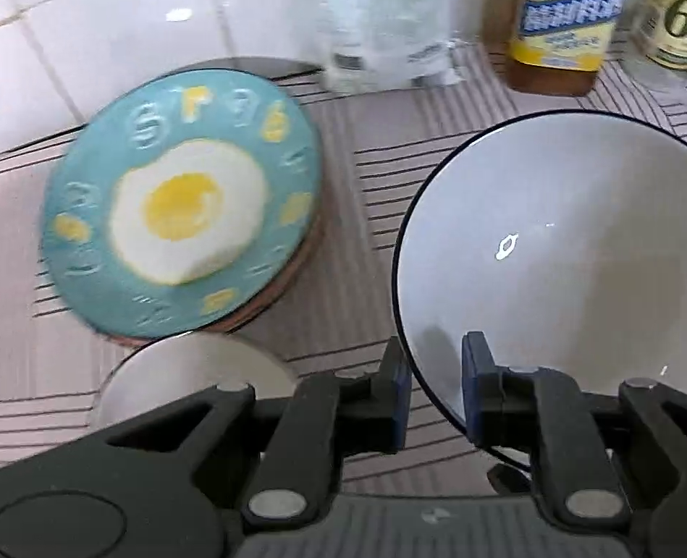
Operator: Between pixel (322, 71) and pixel (108, 111), which is nearer the lens?
Robot: pixel (108, 111)
Operator: need distance pixel (507, 30) to pixel (108, 111)
I need it in cm. A rough figure will do.
Robot: ~33cm
Operator: depth of pixel (536, 60)
I need it in cm. A rough figure will do.
Robot: The camera is 35cm from pixel (536, 60).
Operator: which is deeper pixel (517, 140) or pixel (17, 352)
Robot: Pixel (17, 352).
Operator: What distance separates pixel (507, 30) from the camera in cm? A rough figure will do.
Robot: 40cm from the camera.
